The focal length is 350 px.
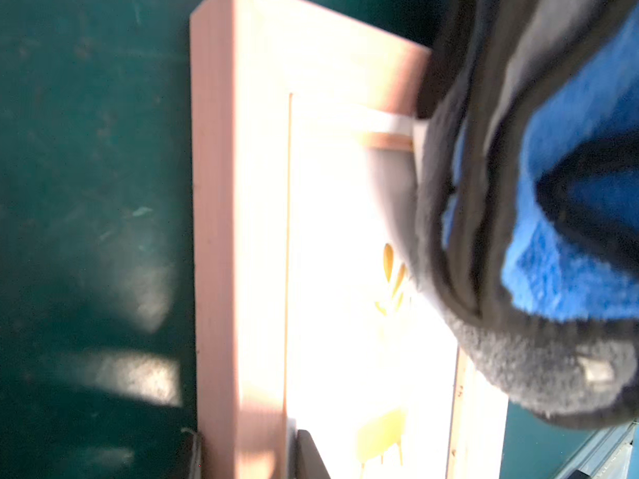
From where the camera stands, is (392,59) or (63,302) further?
(392,59)

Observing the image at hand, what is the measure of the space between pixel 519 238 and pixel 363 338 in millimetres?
50

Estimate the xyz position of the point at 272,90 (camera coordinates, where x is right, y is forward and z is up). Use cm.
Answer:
(-1.0, 6.9, 2.8)

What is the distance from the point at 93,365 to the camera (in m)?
0.069

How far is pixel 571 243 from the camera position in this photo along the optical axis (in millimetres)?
116

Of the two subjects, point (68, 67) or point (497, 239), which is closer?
point (68, 67)

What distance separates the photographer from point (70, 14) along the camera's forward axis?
0.185 ft

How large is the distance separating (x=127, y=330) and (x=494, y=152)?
90 millimetres

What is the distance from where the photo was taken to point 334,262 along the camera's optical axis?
103mm

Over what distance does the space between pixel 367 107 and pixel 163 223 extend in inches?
2.23

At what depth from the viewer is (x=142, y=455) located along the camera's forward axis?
0.265 feet

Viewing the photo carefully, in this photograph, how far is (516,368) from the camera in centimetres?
11.7

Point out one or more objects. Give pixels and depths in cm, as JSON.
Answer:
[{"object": "cloth", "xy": [594, 205], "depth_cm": 11.5}]

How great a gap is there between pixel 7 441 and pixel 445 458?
16.9 centimetres

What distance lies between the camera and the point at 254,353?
0.073 metres

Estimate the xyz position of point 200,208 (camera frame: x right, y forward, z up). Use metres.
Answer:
(-0.027, 0.075, 0.006)

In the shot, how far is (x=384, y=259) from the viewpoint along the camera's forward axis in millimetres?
119

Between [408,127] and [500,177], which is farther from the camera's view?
[408,127]
